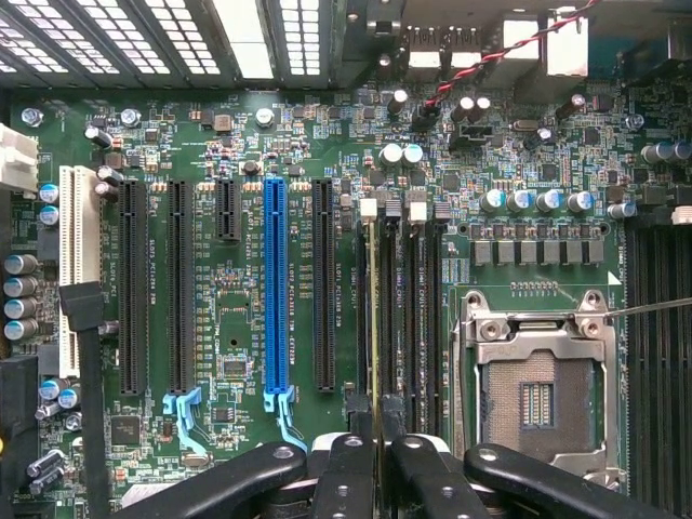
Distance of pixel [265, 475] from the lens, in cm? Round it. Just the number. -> 9
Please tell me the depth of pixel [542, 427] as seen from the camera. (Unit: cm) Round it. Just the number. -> 19
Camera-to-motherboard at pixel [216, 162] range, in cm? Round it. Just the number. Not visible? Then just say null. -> 19
